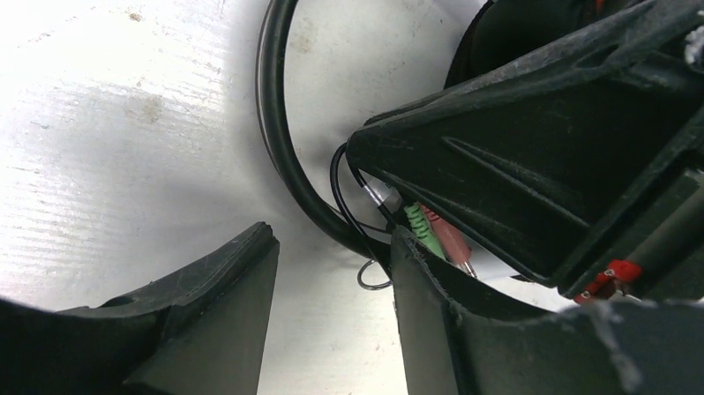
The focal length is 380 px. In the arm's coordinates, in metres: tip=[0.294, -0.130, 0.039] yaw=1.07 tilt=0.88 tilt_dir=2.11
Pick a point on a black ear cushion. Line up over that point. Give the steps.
Black ear cushion: at (536, 13)
Going straight down, the gripper lands at: (321, 227)
Gap right in the picture ≈ 0.076 m
Gap up in the picture ≈ 0.085 m
Picture right, in the arm's axes = (cos(yaw), sin(yaw)) = (cos(1.07), sin(1.07)) = (0.480, 0.877)
Picture up, in the arm's axes = (-sin(yaw), cos(yaw)) = (-0.877, 0.480)
Move = gap right × picture right + gap up × picture up = 0.076 × (0.480, 0.877) + 0.085 × (-0.877, 0.480) = (-0.038, 0.107) m
Target = tip + move = (0.294, -0.130) + (-0.038, 0.107) = (0.256, -0.023) m
Distance to move = √((-0.038)² + 0.107²) = 0.114 m
Lined up to begin with (within 0.02 m)? 0.114 ≥ 0.02, so no
